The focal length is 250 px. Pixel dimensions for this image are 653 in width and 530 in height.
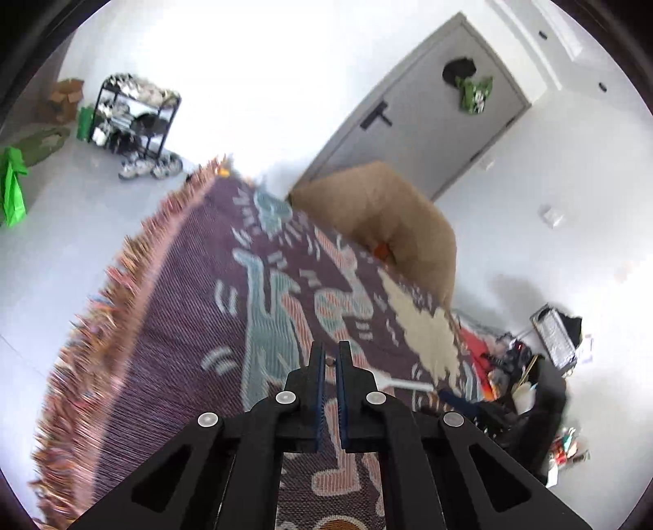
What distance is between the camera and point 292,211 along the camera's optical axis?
1.469ft

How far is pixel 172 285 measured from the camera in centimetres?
20.9

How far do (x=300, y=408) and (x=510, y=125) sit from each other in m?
2.11

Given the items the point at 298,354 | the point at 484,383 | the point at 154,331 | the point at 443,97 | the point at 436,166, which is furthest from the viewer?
the point at 436,166

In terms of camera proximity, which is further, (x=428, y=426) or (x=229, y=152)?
(x=229, y=152)

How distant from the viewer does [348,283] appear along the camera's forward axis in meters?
0.41

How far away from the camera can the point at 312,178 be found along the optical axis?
1585 millimetres

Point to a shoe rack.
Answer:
(135, 110)

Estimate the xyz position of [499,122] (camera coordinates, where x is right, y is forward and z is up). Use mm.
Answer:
(1220, 1201, 1154)

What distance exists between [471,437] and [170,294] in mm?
244

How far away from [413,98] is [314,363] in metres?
1.68

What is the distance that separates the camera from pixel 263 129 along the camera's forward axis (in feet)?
4.35

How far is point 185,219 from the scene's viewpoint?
26.3 cm

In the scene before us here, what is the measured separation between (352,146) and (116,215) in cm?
143.0

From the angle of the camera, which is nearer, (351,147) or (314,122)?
(314,122)

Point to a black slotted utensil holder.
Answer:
[543, 404]

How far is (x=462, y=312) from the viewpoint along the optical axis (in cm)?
116.2

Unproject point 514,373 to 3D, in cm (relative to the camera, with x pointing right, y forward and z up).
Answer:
(52.9, 54.0, -25.6)

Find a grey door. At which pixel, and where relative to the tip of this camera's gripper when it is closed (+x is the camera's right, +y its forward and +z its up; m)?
(416, 122), offset (0.565, 1.166, 1.066)

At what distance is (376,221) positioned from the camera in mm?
682
